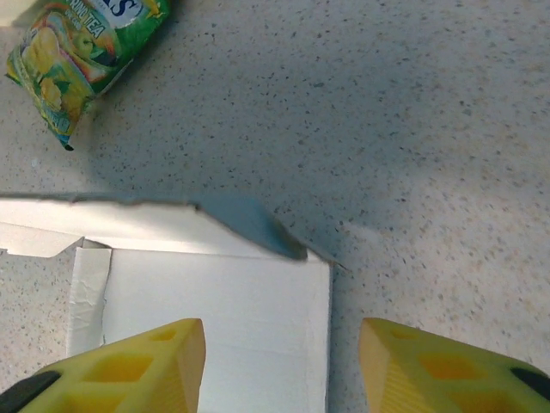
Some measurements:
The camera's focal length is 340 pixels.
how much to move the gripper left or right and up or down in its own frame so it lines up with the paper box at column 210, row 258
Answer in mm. Move the gripper 53 mm left and 77 mm down.
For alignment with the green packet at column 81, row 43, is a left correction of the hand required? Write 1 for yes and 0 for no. 1
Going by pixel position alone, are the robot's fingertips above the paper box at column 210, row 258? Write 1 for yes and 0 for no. 0.
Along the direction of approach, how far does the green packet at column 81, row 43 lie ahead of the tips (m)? 0.233 m.
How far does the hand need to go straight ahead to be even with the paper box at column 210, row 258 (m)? 0.149 m.
